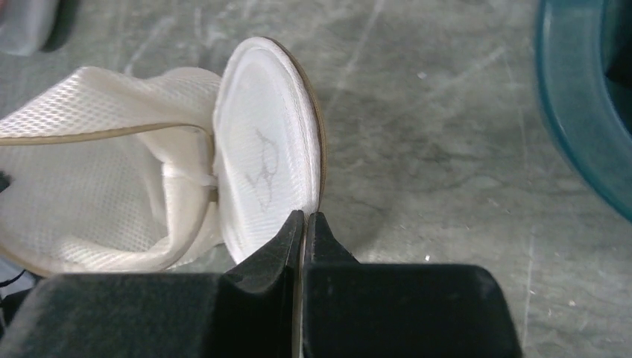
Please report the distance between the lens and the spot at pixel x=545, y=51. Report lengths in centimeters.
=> 10 cm
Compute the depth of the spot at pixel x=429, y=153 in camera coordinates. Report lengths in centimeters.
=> 20 cm
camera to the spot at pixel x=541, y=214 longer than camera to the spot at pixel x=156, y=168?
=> No
